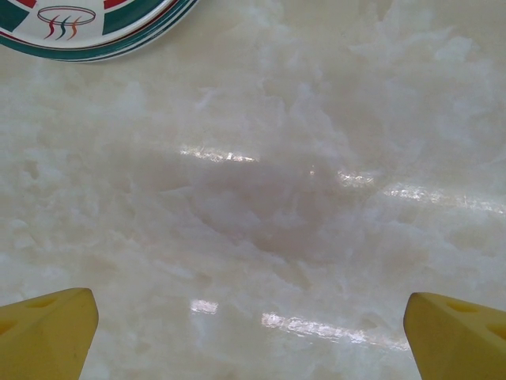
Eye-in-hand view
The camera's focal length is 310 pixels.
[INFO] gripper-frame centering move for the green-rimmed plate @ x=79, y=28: left: 10.0 cm / up: 7.9 cm
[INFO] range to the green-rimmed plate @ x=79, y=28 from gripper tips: 18.5 cm
